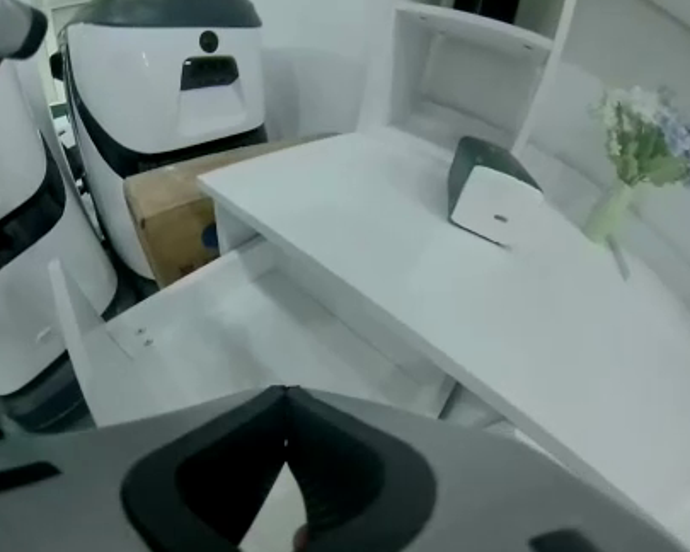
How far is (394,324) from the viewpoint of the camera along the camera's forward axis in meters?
0.194

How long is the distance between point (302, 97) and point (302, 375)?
0.892 m

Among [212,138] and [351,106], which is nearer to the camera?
[212,138]

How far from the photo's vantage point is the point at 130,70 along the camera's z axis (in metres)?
0.322

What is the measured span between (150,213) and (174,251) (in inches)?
3.55

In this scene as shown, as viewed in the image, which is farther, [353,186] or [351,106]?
[351,106]

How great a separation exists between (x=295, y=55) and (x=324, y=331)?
2.984 ft

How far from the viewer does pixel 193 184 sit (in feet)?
1.279

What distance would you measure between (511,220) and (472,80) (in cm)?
47.4

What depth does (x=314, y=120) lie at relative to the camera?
80.6 centimetres

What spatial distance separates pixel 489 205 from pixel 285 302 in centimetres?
31.9

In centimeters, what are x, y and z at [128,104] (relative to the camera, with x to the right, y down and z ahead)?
(-46.1, -38.6, 36.6)

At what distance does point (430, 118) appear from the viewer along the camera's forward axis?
602mm

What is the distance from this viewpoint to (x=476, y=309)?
0.219 metres

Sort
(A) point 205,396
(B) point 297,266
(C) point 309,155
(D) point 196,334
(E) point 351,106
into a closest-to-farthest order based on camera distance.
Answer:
(A) point 205,396
(D) point 196,334
(C) point 309,155
(B) point 297,266
(E) point 351,106

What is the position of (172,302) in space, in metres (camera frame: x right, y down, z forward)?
(-0.232, 0.039, 0.297)

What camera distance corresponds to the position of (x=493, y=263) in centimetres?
27.2

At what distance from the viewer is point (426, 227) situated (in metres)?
0.288

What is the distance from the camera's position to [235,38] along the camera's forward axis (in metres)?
0.453

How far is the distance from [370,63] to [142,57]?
0.477 meters

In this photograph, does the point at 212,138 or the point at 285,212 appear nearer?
the point at 285,212

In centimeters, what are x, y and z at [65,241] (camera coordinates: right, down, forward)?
(-67.1, -7.9, 39.1)

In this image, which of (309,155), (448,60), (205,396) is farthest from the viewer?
(448,60)
